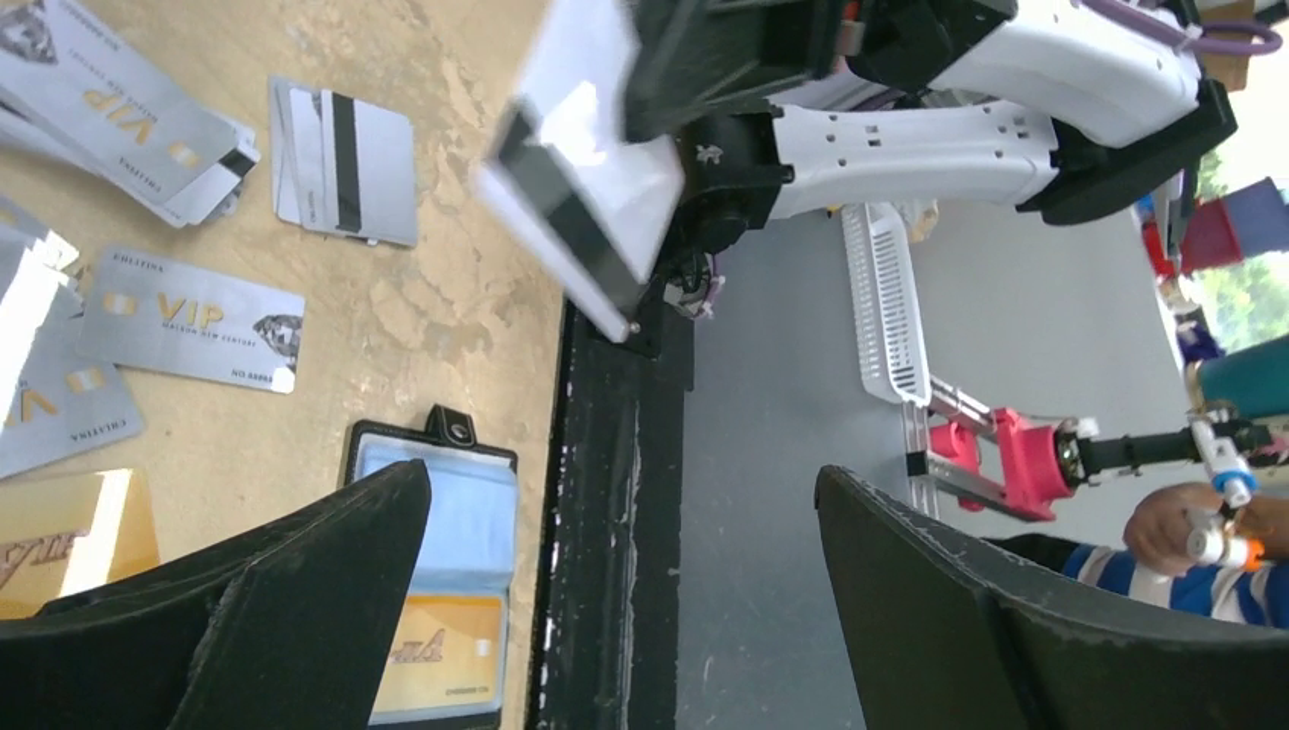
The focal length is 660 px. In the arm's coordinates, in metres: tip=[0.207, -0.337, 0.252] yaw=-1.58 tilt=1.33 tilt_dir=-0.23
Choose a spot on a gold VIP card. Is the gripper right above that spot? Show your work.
Gold VIP card: pixel (78, 531)
Spot straight below the gripper: (295, 565)
Offset right in the picture ≈ -0.082 m
Offset up in the picture ≈ 0.006 m
Picture right, in the arm's axes = (cos(yaw), sin(yaw)) = (cos(-1.58), sin(-1.58)) = (-0.009, -1.000)
Picture up, in the arm's axes = (-sin(yaw), cos(yaw)) = (1.000, -0.009)
Move = offset right × picture right + offset up × picture up = -0.082 × (-0.009, -1.000) + 0.006 × (1.000, -0.009) = (0.007, 0.082) m
Target = tip + move = (0.207, -0.337) + (0.007, 0.082) = (0.214, -0.255) m
Distance to move = √(0.007² + 0.082²) = 0.082 m
Lined up (within 0.02 m)? 0.082 ≥ 0.02, so no
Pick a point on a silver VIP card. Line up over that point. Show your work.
Silver VIP card: pixel (181, 320)
Spot straight below the gripper: (295, 565)
Offset right in the picture ≈ -0.071 m
Offset up in the picture ≈ 0.105 m
Picture right, in the arm's axes = (cos(yaw), sin(yaw)) = (cos(-1.58), sin(-1.58)) = (-0.009, -1.000)
Picture up, in the arm's axes = (-sin(yaw), cos(yaw)) = (1.000, -0.009)
Move = offset right × picture right + offset up × picture up = -0.071 × (-0.009, -1.000) + 0.105 × (1.000, -0.009) = (0.106, 0.070) m
Target = tip + move = (0.207, -0.337) + (0.106, 0.070) = (0.313, -0.267) m
Distance to move = √(0.106² + 0.070²) = 0.127 m
Lined up before the move (within 0.02 m)? 0.127 ≥ 0.02, so no
